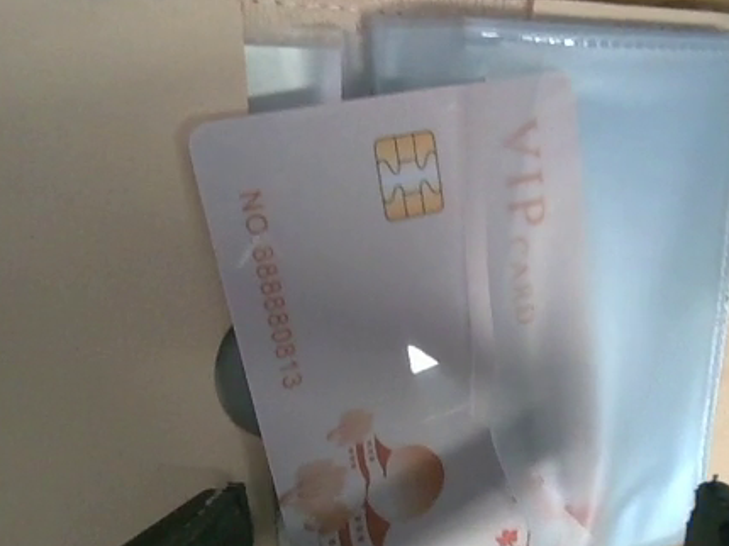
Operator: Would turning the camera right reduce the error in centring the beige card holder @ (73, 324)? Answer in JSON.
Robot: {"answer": "no"}
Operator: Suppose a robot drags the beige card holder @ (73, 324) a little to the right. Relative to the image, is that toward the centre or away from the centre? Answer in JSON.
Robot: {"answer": "toward the centre"}
